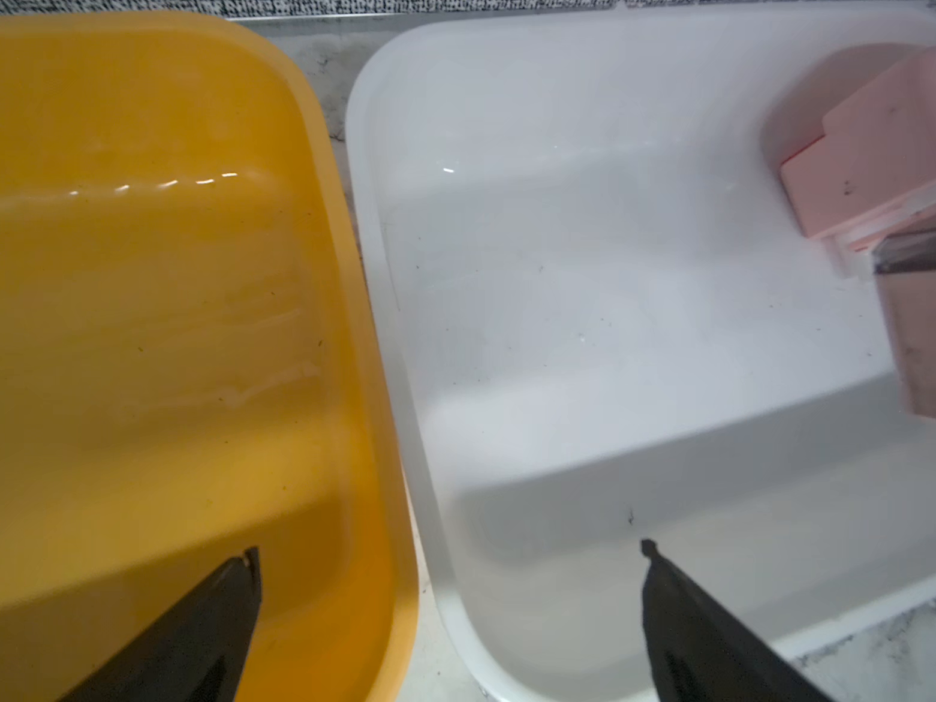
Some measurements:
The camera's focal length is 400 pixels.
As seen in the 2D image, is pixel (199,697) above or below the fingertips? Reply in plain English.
Pixel (199,697) appears below the fingertips in the 2D image.

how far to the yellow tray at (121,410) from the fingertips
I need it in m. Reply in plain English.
Straight-line range from the fingertips to the yellow tray: 0.163 m.

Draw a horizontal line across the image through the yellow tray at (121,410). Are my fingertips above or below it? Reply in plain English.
In the image, the fingertips are below the yellow tray at (121,410).

